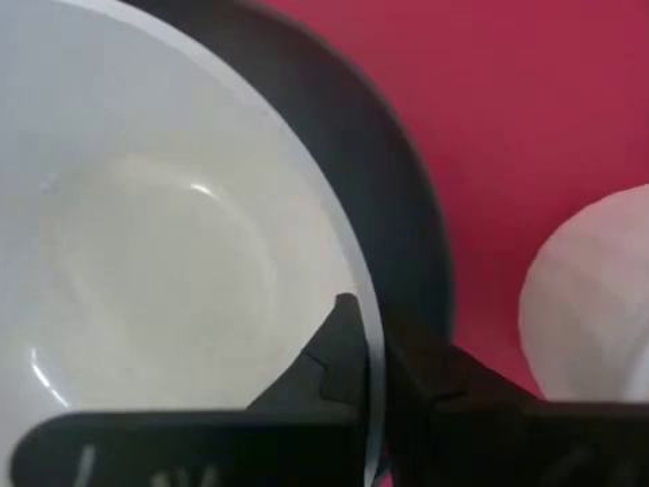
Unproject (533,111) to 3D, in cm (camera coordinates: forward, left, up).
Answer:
(15.1, -7.2, 4.5)

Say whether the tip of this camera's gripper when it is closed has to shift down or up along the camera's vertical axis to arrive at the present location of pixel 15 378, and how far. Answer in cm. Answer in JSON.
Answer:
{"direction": "down", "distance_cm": 2.7}

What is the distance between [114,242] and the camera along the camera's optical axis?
0.145m

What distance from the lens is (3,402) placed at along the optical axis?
14.0 centimetres

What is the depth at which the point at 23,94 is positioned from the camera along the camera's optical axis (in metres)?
0.117

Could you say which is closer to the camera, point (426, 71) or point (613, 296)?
point (613, 296)

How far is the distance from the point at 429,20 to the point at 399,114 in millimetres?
33

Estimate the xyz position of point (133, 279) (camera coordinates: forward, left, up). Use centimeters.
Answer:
(14.7, 6.5, -1.2)

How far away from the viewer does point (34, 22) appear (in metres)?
0.103

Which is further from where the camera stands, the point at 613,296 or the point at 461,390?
the point at 613,296

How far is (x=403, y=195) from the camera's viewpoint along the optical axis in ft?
0.529

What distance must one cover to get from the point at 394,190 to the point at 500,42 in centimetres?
6.1

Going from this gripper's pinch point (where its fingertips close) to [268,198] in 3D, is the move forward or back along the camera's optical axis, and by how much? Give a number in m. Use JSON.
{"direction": "forward", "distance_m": 0.022}

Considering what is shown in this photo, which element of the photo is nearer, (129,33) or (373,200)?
(129,33)

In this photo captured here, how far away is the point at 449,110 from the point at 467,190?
0.029 meters

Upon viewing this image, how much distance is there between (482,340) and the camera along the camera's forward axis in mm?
163

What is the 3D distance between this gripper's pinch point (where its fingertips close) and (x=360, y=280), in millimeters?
25

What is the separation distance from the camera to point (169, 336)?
5.88 inches

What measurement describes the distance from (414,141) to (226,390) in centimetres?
10.9

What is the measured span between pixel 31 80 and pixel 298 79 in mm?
85

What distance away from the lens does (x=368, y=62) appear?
0.159 meters

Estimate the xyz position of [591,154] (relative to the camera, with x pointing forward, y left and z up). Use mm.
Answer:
(149, -90, 30)

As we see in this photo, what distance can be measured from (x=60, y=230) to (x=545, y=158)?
0.166m

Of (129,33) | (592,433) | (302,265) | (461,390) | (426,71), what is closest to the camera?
(592,433)

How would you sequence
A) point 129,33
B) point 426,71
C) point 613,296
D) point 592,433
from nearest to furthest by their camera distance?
1. point 592,433
2. point 613,296
3. point 129,33
4. point 426,71

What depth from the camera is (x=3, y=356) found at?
141 millimetres

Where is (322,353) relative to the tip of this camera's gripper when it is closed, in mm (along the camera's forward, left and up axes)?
(-38, 9, 0)
